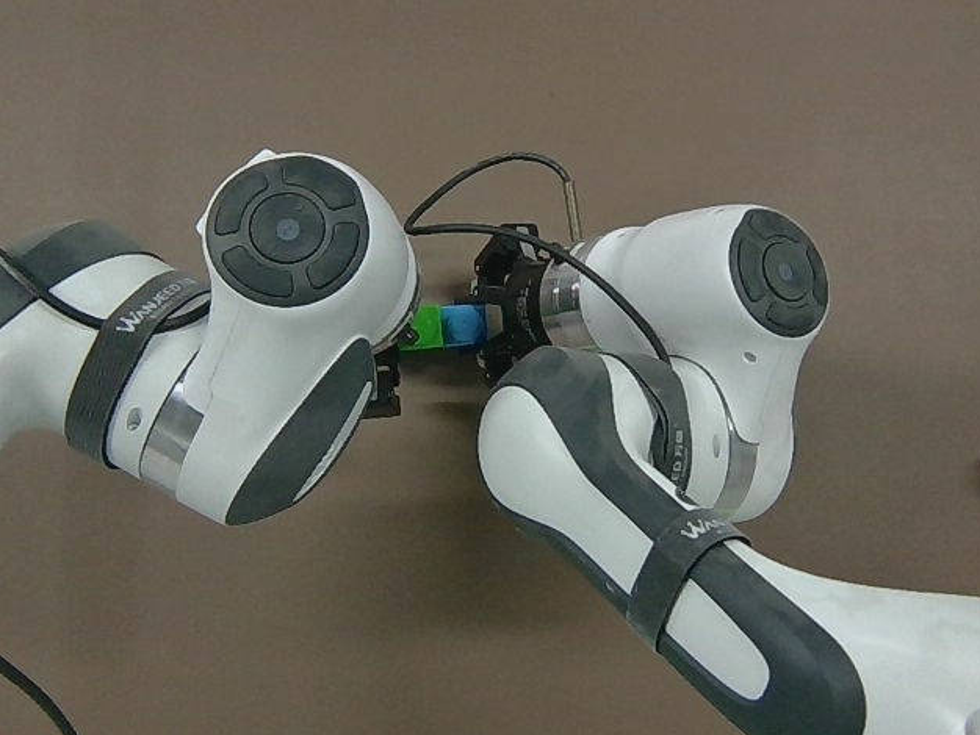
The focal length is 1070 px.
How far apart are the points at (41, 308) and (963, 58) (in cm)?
73.3
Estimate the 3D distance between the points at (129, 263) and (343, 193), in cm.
11.7
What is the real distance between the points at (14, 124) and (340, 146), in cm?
26.7
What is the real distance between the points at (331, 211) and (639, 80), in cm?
47.7
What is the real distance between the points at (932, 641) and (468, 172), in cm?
56.0
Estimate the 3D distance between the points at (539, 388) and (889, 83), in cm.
51.1
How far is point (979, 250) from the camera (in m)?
0.864
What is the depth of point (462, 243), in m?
0.867
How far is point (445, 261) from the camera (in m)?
0.871
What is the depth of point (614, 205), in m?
0.873
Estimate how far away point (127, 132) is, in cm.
87.7
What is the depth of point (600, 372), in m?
0.542
